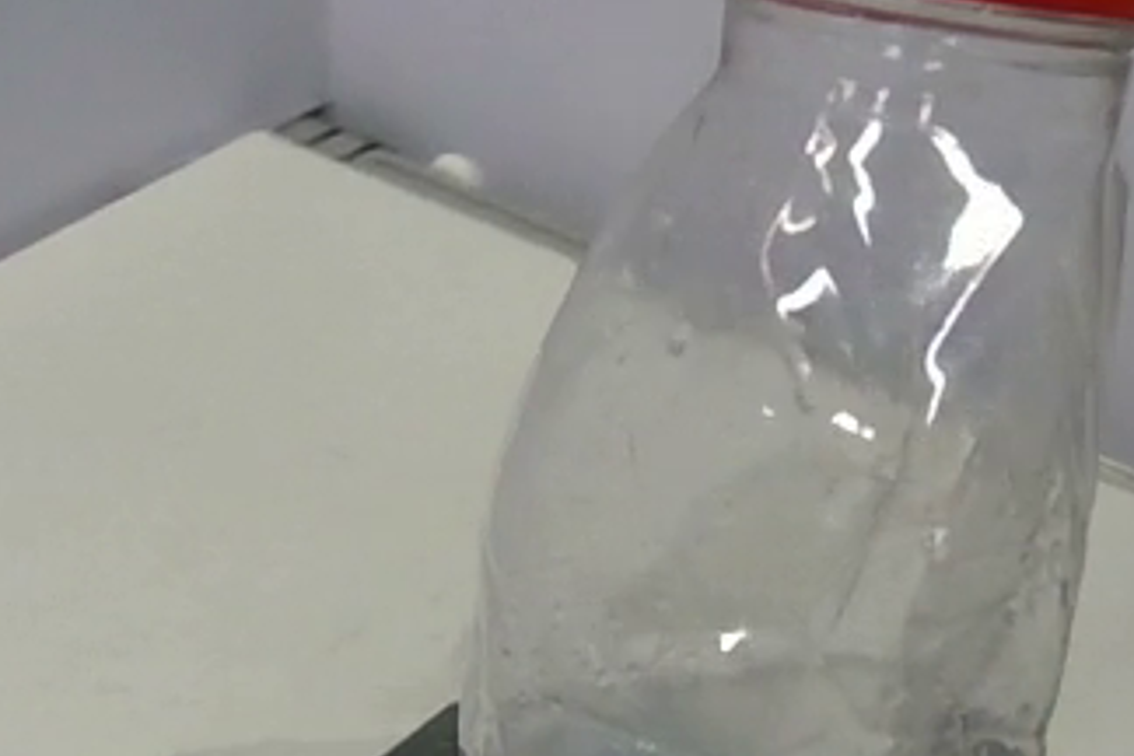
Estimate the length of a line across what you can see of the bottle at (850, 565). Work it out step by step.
Actual size ~ 4.1 cm
Opposite edges: (492, 517), (1072, 595)
Size in pixels = sqrt((1072 - 492)**2 + (595 - 517)**2) = 585 px
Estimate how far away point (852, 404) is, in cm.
9.5
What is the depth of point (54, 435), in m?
0.737
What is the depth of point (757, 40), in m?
0.095
